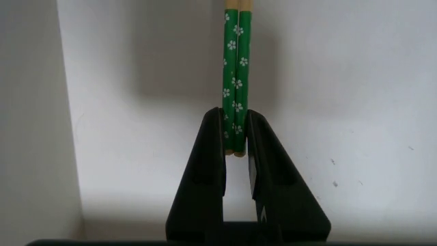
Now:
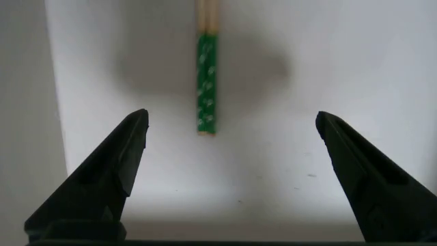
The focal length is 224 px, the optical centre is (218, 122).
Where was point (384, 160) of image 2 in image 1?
on the gripper
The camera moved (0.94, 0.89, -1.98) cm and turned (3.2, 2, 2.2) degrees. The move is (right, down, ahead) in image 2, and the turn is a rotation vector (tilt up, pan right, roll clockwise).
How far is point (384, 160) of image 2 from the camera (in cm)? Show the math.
In image 1: it moves with the camera, so can't triangulate
Estimated depth ≈ 9.2 cm
